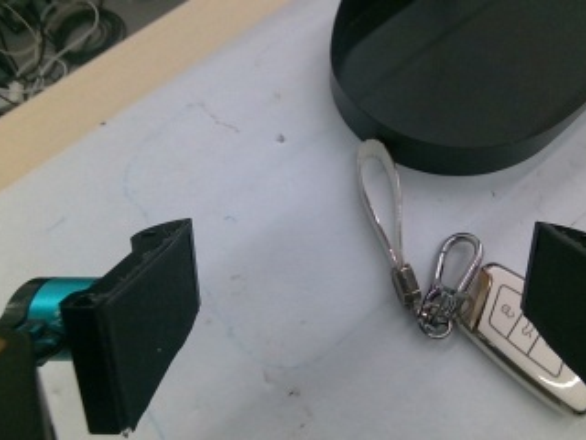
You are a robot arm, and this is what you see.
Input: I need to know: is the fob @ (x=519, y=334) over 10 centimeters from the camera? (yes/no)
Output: Yes
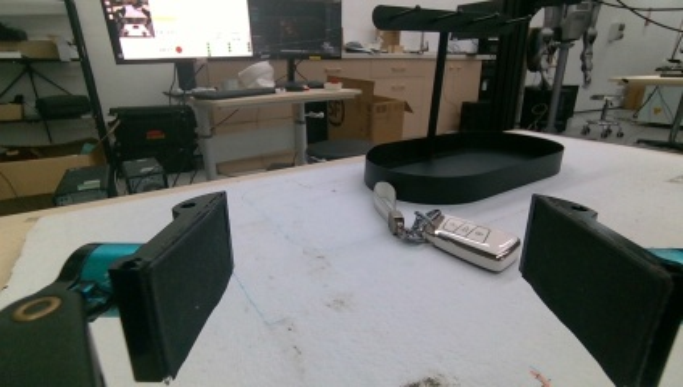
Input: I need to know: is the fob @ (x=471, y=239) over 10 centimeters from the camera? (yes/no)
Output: Yes
